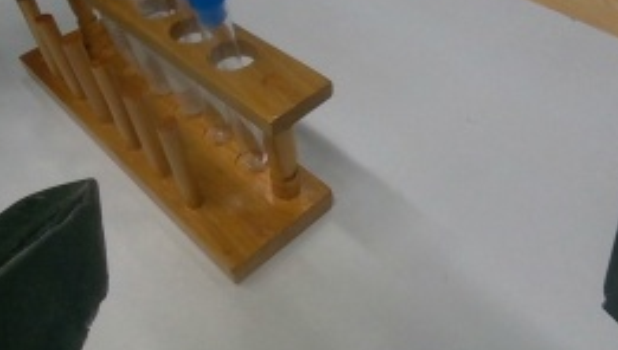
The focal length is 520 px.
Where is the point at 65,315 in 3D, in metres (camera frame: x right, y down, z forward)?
(-0.035, 0.020, 0.073)

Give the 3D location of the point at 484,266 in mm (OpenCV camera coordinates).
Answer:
(85, 44, 252)

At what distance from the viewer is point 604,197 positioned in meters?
0.276

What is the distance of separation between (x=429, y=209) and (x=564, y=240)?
0.068m

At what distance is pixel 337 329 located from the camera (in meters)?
0.233

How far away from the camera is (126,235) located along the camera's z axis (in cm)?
27.0

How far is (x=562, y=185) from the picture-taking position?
0.283 m

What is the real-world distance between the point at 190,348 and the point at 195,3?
14.8 centimetres

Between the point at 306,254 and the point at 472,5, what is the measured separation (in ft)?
0.850

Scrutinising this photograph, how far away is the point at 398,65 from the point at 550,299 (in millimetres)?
186

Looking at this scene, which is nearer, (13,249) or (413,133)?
(13,249)

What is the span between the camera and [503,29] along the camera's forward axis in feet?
1.250

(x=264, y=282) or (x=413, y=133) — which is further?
(x=413, y=133)

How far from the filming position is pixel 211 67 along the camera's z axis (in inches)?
8.77

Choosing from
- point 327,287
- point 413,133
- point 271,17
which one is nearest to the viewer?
point 327,287

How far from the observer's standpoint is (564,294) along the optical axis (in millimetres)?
240

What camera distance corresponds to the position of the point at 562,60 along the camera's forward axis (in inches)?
13.96

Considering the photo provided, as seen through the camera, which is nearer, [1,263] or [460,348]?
[1,263]

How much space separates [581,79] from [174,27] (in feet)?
0.861

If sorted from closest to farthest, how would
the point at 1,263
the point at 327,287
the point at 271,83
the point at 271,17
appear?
the point at 1,263 → the point at 271,83 → the point at 327,287 → the point at 271,17

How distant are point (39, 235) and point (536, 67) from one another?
35.1 centimetres

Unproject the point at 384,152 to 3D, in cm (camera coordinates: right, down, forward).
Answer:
(4.4, -1.3, 30.4)

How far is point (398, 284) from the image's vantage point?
24.7 centimetres
